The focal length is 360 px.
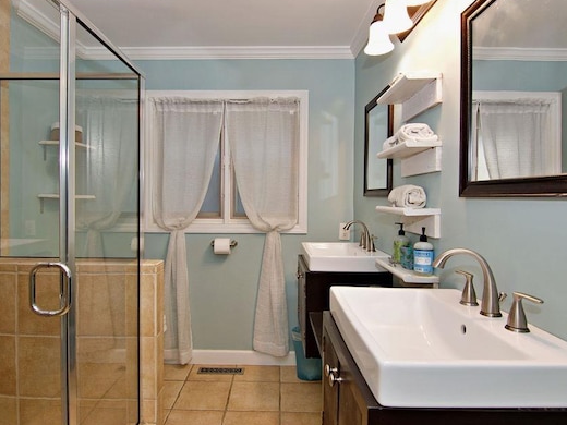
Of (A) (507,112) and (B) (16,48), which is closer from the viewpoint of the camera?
(A) (507,112)

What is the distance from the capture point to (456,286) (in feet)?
4.52

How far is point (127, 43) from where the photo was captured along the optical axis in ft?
8.41

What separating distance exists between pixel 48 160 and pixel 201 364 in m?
1.88

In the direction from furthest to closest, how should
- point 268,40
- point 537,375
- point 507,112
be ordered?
point 268,40
point 507,112
point 537,375

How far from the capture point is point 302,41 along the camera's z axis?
2.55m

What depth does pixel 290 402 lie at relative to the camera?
2.23 metres

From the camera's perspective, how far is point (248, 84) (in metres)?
2.66

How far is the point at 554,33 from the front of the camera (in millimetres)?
908

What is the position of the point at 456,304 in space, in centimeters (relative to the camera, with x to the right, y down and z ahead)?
(55, 29, 116)

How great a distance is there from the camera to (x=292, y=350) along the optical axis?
272 centimetres

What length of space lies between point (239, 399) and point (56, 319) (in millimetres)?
1254

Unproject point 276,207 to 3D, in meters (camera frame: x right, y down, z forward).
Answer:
(-0.06, -0.04, 2.65)

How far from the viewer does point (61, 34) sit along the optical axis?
132 cm

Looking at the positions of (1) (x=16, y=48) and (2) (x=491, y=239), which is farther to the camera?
(1) (x=16, y=48)

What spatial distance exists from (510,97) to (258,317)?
2.12 meters

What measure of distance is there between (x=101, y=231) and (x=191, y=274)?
112cm

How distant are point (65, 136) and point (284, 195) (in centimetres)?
156

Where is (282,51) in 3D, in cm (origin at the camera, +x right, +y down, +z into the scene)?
(-1, -120, 264)

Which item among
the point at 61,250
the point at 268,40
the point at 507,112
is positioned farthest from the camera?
the point at 268,40

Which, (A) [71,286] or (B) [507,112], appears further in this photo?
(A) [71,286]

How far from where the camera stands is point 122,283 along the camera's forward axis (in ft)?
5.71

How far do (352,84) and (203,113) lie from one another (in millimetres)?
1151
